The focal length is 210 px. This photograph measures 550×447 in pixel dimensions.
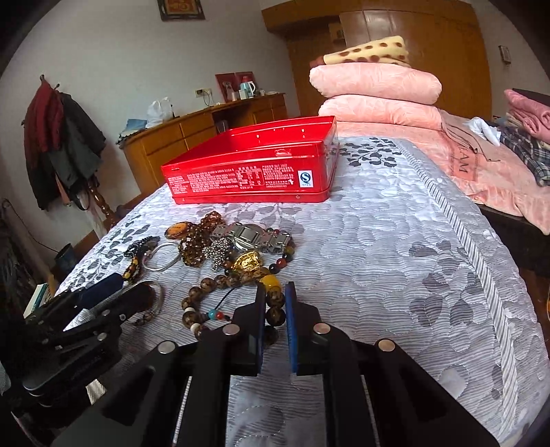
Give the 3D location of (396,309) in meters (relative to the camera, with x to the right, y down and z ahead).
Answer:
(0.076, 0.047, 0.111)

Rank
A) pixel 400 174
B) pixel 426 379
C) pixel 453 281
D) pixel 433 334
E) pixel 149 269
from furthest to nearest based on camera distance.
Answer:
pixel 400 174
pixel 149 269
pixel 453 281
pixel 433 334
pixel 426 379

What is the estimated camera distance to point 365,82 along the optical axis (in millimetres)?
702

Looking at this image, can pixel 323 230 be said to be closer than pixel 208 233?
Yes

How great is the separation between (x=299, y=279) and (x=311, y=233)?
54 millimetres

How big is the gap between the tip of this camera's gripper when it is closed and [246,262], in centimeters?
4.7

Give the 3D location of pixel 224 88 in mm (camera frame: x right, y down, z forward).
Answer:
(-655, -1893, 2210)

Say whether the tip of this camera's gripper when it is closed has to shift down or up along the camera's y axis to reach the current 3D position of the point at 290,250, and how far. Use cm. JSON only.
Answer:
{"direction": "up", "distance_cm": 2.4}

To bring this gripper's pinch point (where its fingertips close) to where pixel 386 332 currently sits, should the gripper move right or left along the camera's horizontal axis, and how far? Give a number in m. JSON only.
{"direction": "right", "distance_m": 0.063}

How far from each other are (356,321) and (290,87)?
4357 mm

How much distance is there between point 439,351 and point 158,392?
13.2cm

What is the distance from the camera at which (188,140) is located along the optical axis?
158.5 centimetres

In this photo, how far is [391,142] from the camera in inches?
15.35

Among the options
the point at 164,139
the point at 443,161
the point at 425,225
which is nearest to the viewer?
the point at 425,225

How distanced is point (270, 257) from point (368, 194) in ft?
0.455

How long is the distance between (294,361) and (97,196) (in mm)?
1733

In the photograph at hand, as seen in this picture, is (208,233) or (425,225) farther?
(208,233)

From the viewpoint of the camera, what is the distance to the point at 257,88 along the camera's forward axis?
7.356ft

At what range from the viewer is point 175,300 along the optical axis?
153 mm

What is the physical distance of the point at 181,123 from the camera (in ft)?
4.853

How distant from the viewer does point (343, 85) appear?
0.771m

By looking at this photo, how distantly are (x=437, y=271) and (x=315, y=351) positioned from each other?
0.121 metres

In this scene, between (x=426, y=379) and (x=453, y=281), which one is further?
(x=453, y=281)

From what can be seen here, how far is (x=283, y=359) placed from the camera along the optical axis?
0.330 feet

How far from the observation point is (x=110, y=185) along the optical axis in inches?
56.11

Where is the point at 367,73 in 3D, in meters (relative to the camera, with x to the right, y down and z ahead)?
(0.414, -0.721, 0.673)

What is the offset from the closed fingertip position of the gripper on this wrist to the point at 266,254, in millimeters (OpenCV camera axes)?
(-8, -19, 52)
